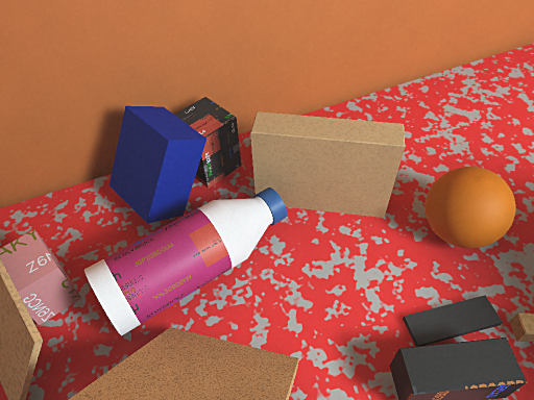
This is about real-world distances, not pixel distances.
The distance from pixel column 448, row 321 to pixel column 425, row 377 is 2.7 in.
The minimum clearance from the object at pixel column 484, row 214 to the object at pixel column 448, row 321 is 1.5 in.
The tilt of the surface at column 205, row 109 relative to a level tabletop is 0 deg.
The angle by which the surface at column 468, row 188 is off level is 22 deg.
